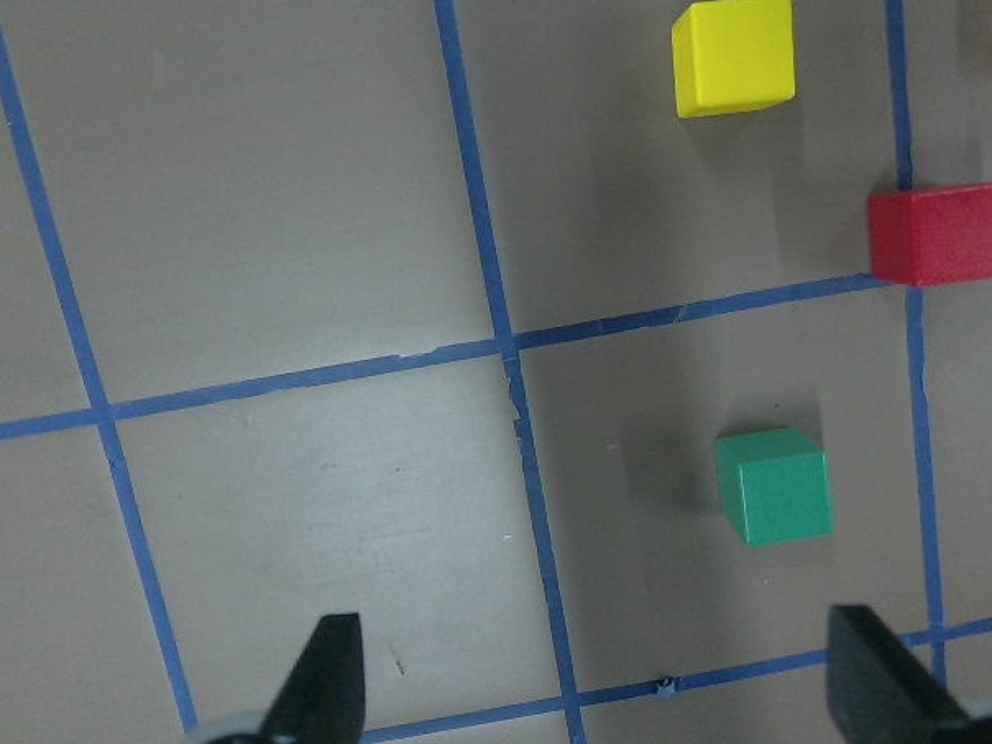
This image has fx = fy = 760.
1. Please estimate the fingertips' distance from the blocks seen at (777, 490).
286 millimetres
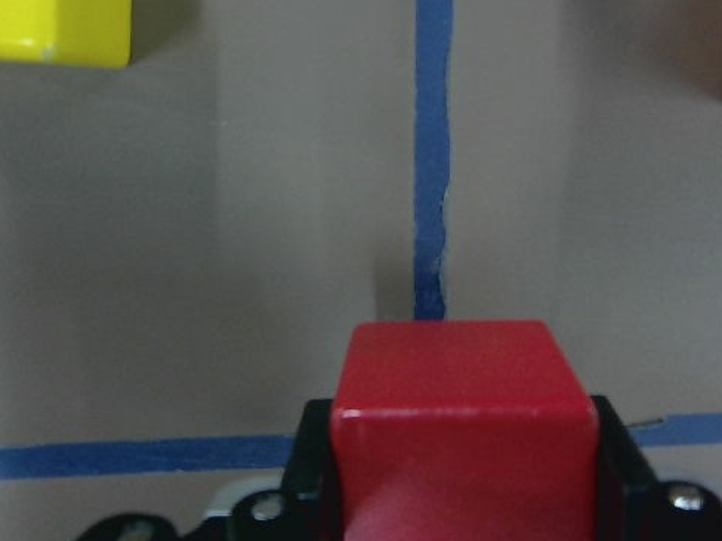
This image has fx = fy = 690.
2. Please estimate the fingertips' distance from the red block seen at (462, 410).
35 millimetres
